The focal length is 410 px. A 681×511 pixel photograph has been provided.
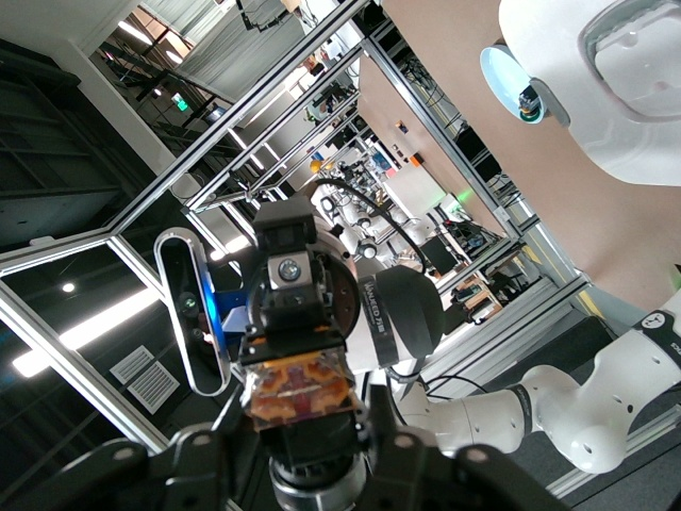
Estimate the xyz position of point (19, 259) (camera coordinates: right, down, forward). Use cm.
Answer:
(-85.6, 0.5, 107.8)

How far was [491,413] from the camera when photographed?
0.751m

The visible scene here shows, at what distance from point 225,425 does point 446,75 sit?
1247 mm

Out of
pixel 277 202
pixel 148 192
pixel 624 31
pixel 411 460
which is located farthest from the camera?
pixel 148 192

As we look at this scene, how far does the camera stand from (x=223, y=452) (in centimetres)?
11.7

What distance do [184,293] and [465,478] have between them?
236mm

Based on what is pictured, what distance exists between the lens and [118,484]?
0.328 feet

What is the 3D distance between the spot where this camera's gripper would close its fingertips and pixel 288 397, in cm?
4.5

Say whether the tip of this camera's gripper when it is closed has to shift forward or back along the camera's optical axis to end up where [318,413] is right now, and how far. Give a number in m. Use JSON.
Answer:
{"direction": "back", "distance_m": 0.040}

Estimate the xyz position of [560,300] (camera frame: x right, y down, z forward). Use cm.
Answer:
(77.9, 15.6, 147.0)

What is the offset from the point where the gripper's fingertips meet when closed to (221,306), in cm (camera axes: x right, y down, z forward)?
(-7.6, -2.5, 12.9)

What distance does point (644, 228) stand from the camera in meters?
0.808

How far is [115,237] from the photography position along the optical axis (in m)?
1.448

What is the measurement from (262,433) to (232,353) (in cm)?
17.5

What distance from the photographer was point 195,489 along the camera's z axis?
9.0cm

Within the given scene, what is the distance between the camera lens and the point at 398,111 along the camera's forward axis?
240.6cm

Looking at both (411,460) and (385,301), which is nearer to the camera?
(411,460)

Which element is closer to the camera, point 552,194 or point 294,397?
point 294,397

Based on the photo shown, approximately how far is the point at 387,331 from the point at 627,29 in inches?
11.86

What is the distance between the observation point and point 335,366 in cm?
12.8

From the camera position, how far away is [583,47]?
0.334 meters

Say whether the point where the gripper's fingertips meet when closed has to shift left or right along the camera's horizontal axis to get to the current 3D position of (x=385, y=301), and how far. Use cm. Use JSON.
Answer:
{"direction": "right", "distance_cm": 5.3}

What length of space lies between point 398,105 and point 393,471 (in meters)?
2.400

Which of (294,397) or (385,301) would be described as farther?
(385,301)

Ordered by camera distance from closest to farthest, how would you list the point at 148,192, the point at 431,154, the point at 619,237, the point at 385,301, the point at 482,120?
the point at 385,301
the point at 619,237
the point at 482,120
the point at 148,192
the point at 431,154

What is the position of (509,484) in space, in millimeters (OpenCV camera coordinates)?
(39, 54, 97)

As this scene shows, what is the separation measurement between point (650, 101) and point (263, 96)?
4.071 feet
